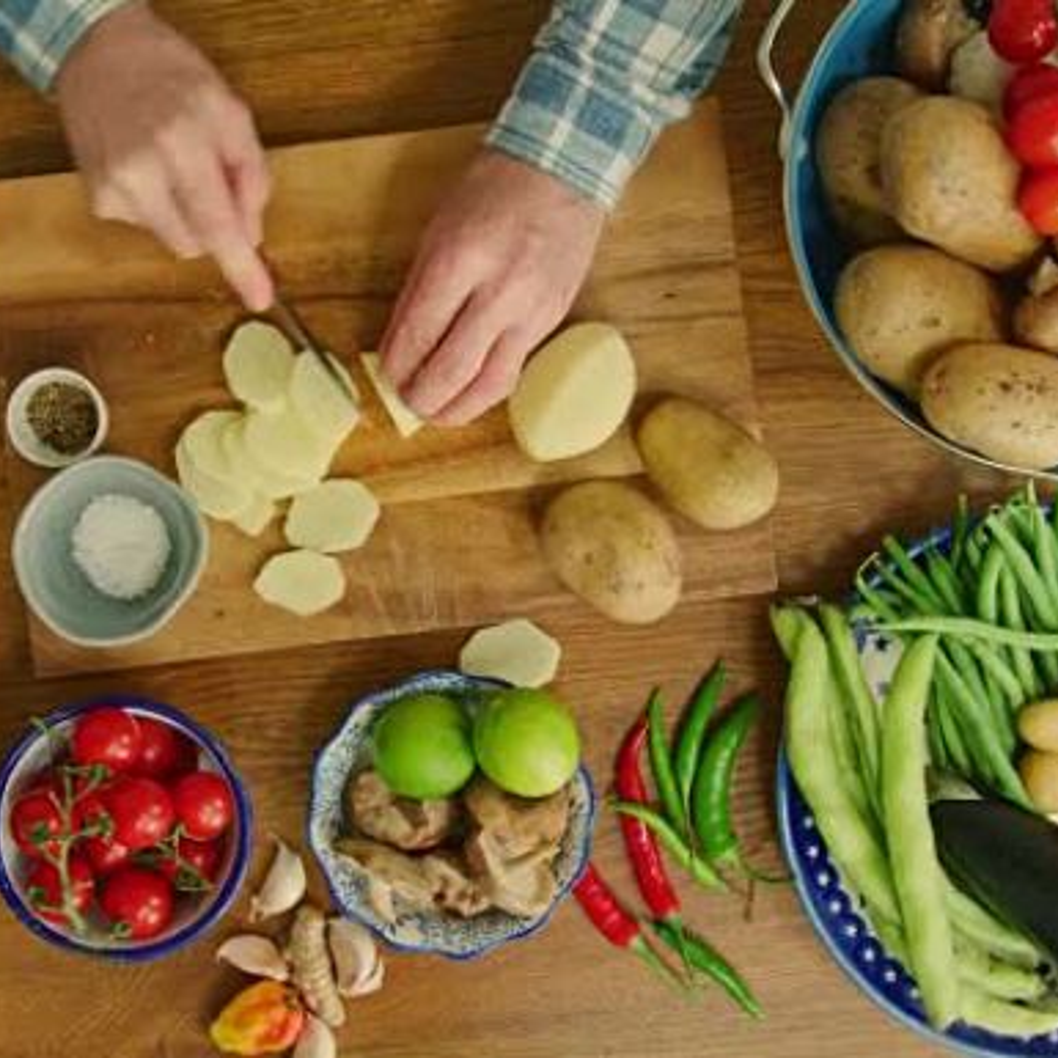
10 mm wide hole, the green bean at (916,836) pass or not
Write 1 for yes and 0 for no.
0
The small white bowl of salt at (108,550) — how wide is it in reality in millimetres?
95 mm
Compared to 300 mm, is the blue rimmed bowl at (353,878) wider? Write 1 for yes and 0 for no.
0
